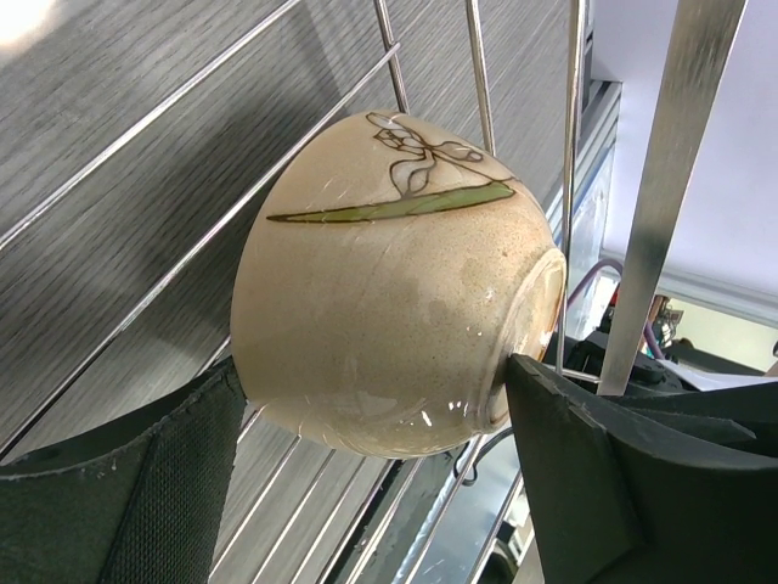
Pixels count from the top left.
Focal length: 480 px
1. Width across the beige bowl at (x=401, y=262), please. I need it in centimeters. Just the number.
7.8
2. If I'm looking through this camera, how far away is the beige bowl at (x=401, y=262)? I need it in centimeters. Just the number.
10.9
